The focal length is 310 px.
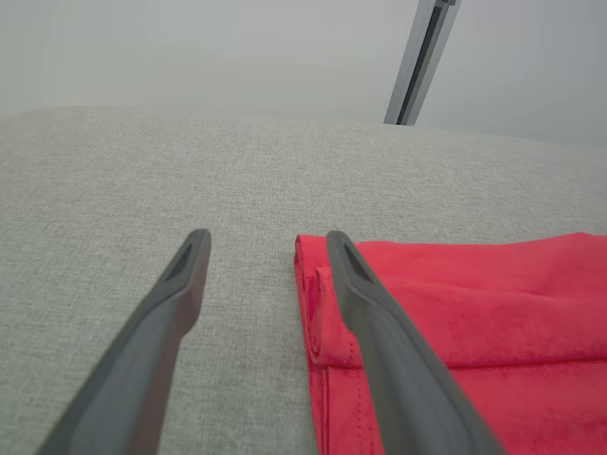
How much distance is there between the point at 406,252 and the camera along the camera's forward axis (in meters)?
0.176

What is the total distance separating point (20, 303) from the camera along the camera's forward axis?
0.143 metres

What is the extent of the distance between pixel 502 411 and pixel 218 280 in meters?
0.136

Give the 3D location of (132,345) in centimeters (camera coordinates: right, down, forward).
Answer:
(-3.6, 2.5, 6.3)

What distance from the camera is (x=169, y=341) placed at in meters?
0.069

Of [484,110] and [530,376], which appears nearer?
[530,376]

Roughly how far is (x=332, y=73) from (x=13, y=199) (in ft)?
1.807

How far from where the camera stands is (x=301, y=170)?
0.259 m

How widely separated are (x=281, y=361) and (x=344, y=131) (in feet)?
0.835

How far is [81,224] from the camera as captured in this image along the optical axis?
186 millimetres

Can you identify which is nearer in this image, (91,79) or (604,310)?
(604,310)

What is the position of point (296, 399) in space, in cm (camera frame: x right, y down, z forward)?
(-0.3, 7.0, 12.8)

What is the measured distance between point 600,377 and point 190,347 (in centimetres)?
18.1

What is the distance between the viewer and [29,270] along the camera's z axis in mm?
157

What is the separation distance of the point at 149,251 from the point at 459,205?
218 millimetres

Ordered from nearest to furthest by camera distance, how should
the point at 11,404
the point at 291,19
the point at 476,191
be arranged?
the point at 11,404
the point at 476,191
the point at 291,19

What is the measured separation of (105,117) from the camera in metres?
0.323

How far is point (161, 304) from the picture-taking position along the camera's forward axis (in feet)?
0.235

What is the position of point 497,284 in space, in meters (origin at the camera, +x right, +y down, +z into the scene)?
(0.099, 0.029, 0.166)

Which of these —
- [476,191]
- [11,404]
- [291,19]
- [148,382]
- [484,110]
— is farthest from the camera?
[484,110]

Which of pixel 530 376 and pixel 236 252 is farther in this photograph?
pixel 236 252

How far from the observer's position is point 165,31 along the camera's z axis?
52.9cm

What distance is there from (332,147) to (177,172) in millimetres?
145
